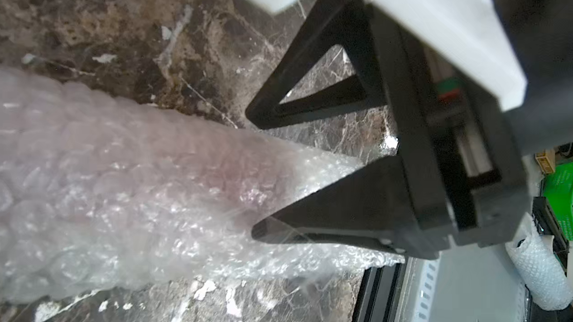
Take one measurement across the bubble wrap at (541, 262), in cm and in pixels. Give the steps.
Real size ≈ 6.9 cm
Edge pixels: (520, 274), (554, 256)
Apparent size = sqrt((554 - 520)^2 + (274 - 256)^2) = 38 px
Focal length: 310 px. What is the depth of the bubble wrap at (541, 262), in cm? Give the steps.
Distance = focal length * real size / apparent size = 310 * 6.9 / 38 = 56.3 cm
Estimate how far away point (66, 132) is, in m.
0.099
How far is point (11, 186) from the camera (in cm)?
8.7
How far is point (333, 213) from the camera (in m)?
0.102
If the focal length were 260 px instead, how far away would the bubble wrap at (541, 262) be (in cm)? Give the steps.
Distance = focal length * real size / apparent size = 260 * 6.9 / 38 = 47.2 cm
